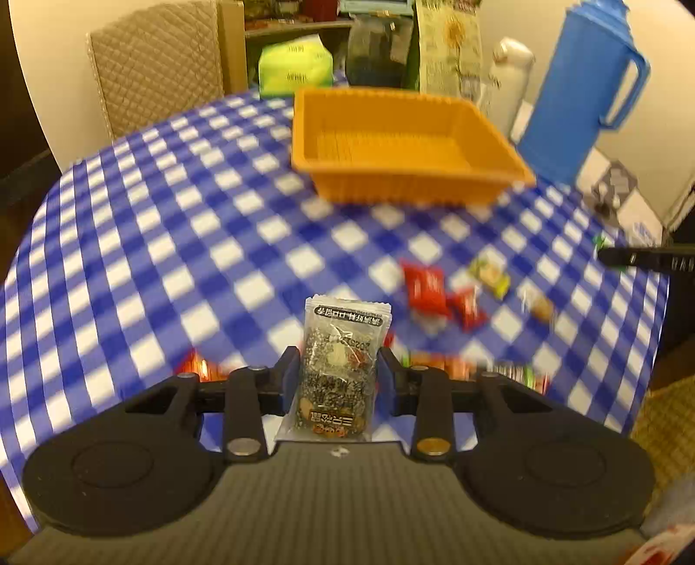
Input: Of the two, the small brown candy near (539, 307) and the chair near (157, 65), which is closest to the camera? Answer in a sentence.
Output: The small brown candy is closest.
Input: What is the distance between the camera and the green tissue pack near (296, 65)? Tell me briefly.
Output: 474 mm from the camera.
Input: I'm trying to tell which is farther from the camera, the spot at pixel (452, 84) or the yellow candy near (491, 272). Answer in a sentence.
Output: The spot at pixel (452, 84) is further.
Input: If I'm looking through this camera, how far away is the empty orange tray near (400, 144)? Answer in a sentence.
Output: That's 438 mm.
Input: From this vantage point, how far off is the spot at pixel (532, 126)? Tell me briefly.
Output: Somewhere near 428 mm.
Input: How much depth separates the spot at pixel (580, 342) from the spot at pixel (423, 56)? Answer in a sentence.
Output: It's 159 mm farther away.
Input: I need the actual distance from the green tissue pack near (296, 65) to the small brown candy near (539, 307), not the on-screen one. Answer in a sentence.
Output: That's roughly 518 mm.
